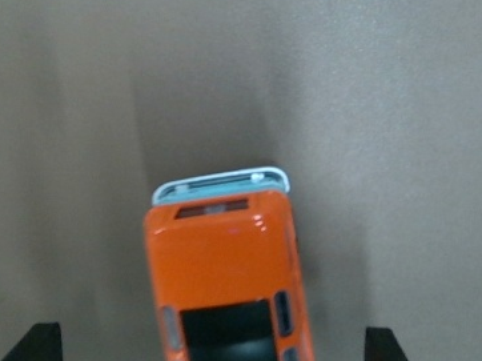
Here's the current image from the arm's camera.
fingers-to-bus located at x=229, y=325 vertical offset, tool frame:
up: 0.012 meters
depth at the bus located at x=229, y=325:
0.148 meters
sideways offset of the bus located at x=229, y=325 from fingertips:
right: 0.004 meters
